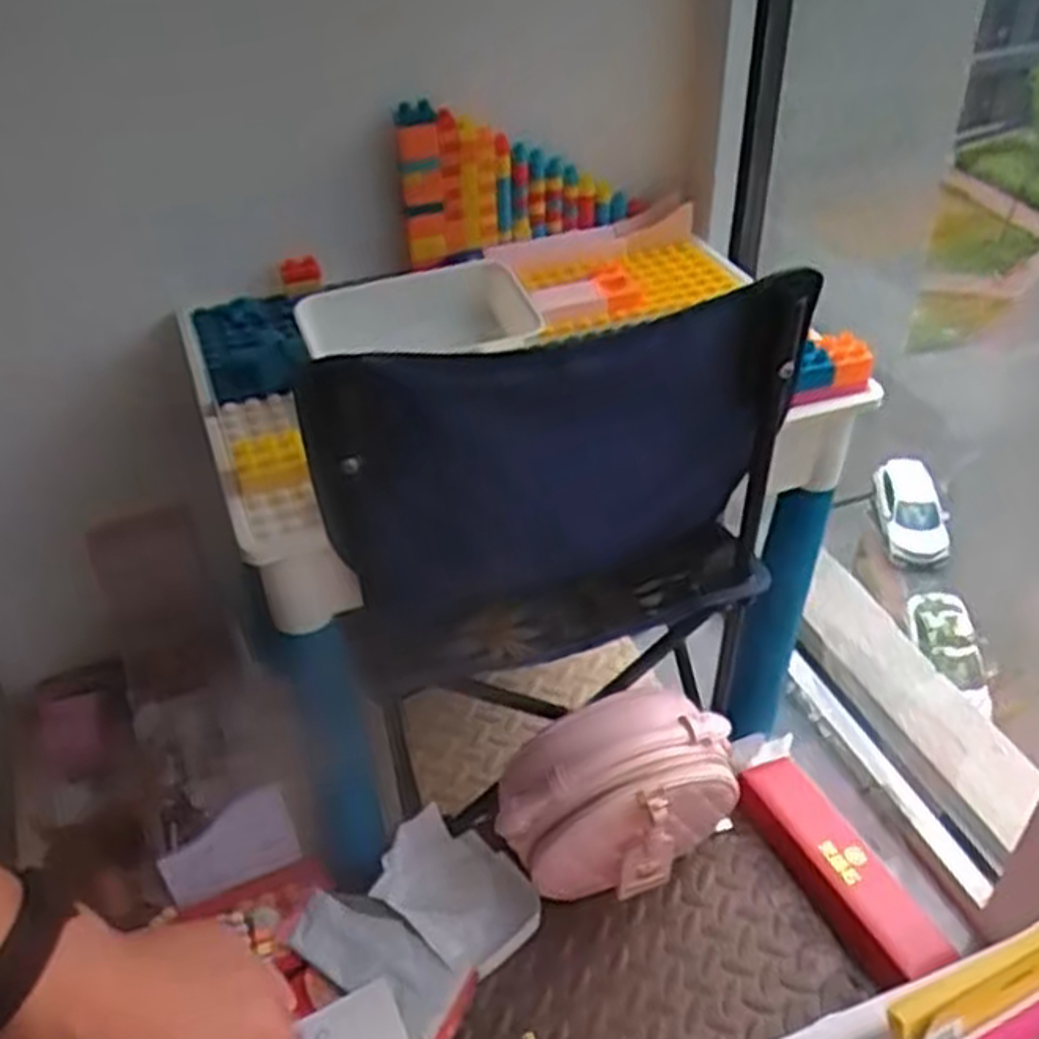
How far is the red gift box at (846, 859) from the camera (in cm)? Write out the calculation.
Edges: (745, 768), (922, 976)
Actual size ≈ 22.4 cm
Size in the image = √((922 - 745)² + (976 - 768)²) = 273 px
Focal length ≈ 1040 px
Depth = focal length × actual size / size in the image = 1040 × 22.4 / 273 = 85.3 cm
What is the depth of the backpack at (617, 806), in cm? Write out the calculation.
Edges: (498, 792), (739, 792)
Actual size ≈ 19.1 cm
Size in the image = 739 - 498 = 241 px
Depth = focal length × actual size / size in the image = 1040 × 19.1 / 241 = 82.4 cm
